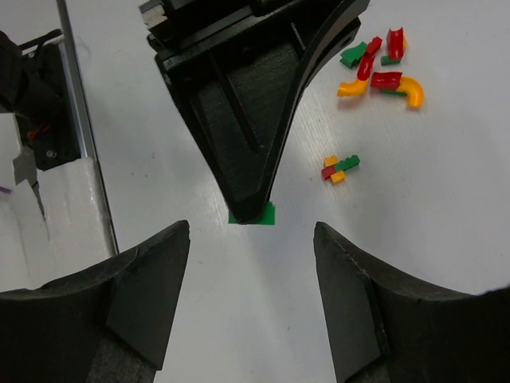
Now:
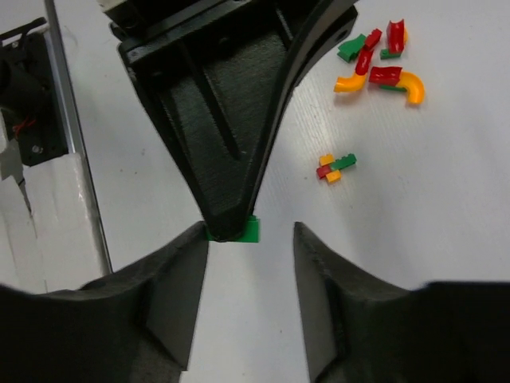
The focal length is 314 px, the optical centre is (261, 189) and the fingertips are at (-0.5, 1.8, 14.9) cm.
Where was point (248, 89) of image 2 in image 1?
[265, 91]
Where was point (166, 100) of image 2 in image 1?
[195, 102]
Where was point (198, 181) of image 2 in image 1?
[222, 171]
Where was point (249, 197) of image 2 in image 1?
[267, 185]
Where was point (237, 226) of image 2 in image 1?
[257, 210]
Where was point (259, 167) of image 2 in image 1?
[276, 159]
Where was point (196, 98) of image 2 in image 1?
[220, 99]
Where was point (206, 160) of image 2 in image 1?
[230, 153]
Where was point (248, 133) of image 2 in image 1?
[266, 130]
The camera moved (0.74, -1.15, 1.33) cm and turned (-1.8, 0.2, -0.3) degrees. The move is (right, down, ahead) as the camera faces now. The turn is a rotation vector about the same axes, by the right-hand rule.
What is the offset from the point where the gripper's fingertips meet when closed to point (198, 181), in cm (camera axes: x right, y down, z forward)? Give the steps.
Match in image 1: (222, 171)
Lens distortion: small
With the camera's turn undone = (222, 171) rotated by (1.8, -0.2, 0.3) degrees = (221, 161)
Parallax in x = 221 - 198 = 23 px
Pixels from centre = 221 - 261 = -40 px
Depth = (focal length * move right - pixels from centre * move ahead) / parallax = (314 * 0.74 - (-40) * 1.33) / 23 = (232.36 - (-53.2)) / 23 = 285.56 / 23 = 12.4 cm
Right of the camera = (x - centre x) * depth / focal length = (198 - 261) * 12.4 / 314 = -2.5 cm
Down from the camera = (y - centre y) * depth / focal length = (181 - 189) * 12.4 / 314 = -0.3 cm
From the fingertips = (right, down, depth) - fingertips = (-2.5, -0.3, 12.4) - (-0.5, 1.8, 14.9) = (-2.0, -2.1, -2.5) cm
Between the fingers? no
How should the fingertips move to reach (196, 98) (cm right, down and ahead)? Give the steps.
Match in image 1: (220, 99)
Lens distortion: small
With the camera's turn undone = (220, 99) rotated by (1.8, -0.2, 0.3) degrees = (219, 88)
Parallax in x = 219 - 196 = 23 px
Pixels from centre = 219 - 261 = -42 px
Depth = (focal length * move right - pixels from centre * move ahead) / parallax = (314 * 0.74 - (-42) * 1.33) / 23 = (232.36 - (-55.86)) / 23 = 288.22 / 23 = 12.5 cm
Right of the camera = (x - centre x) * depth / focal length = (196 - 261) * 12.5 / 314 = -2.6 cm
Down from the camera = (y - centre y) * depth / focal length = (98 - 189) * 12.5 / 314 = -3.6 cm
From the fingertips = (right, down, depth) - fingertips = (-2.6, -3.6, 12.5) - (-0.5, 1.8, 14.9) = (-2.1, -5.4, -2.4) cm
Between the fingers? no
